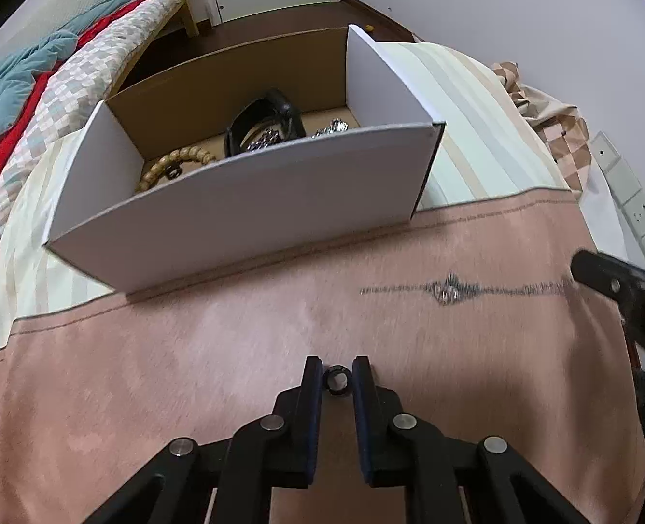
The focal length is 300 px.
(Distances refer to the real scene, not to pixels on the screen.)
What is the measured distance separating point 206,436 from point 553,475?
0.190 meters

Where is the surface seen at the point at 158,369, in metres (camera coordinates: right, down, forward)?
(-0.090, 0.056, 0.136)

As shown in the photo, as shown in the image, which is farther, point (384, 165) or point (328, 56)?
point (328, 56)

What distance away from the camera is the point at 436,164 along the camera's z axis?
184mm

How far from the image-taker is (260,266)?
15.7 centimetres

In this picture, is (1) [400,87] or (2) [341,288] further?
(2) [341,288]

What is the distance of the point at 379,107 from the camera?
153mm

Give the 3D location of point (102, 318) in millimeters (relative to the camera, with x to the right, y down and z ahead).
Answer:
(-143, 32, 150)

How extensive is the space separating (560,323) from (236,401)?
7.32 inches

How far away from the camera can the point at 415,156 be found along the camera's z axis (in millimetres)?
112

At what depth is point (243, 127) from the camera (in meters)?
0.190

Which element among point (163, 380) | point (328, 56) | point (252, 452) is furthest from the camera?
point (328, 56)

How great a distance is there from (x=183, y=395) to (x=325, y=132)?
18.8 centimetres

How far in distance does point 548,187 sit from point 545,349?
4.99 inches

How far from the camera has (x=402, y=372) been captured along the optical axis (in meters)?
0.129

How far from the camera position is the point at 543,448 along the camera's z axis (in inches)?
3.99

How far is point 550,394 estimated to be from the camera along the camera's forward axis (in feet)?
0.375

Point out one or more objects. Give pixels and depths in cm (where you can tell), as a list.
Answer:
- pink cloth (188, 385): 13.2 cm
- small black ring (335, 378)
